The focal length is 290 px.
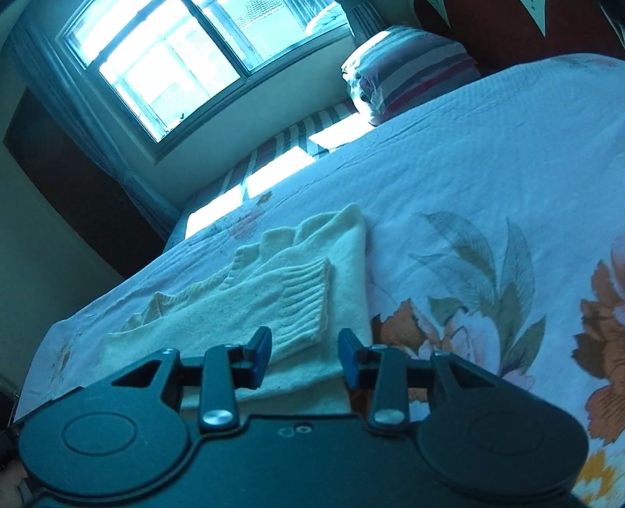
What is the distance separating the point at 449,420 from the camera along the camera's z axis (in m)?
0.052

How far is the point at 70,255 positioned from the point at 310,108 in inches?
98.82

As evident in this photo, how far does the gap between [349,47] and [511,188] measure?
1755mm

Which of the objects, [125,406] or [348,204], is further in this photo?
[348,204]

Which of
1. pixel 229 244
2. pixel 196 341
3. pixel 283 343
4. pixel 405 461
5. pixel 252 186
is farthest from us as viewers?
pixel 252 186

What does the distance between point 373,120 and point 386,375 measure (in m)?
1.217

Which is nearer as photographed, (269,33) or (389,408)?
(389,408)

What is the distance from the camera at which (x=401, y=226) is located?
224 millimetres

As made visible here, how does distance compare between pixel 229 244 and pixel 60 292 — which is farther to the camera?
pixel 60 292

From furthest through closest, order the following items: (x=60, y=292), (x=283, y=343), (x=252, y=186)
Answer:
(x=60, y=292), (x=252, y=186), (x=283, y=343)

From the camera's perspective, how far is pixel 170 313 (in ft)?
1.099

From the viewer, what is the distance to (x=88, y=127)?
1435 millimetres

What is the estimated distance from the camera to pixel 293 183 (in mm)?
382

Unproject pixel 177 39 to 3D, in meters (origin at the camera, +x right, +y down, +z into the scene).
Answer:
(-0.858, -1.505, 1.352)

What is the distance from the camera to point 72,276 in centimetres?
208.4

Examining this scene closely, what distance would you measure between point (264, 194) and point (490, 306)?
0.355 m

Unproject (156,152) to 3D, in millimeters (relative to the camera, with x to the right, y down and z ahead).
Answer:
(-1114, -842, 1839)

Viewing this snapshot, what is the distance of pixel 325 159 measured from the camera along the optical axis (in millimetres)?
382

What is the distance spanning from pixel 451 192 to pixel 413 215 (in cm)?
3.8

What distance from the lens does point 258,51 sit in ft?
8.144

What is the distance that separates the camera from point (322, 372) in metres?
0.162

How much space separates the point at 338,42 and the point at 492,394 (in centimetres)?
190.9

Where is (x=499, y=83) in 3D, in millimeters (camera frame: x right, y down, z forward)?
(256, -242, 265)
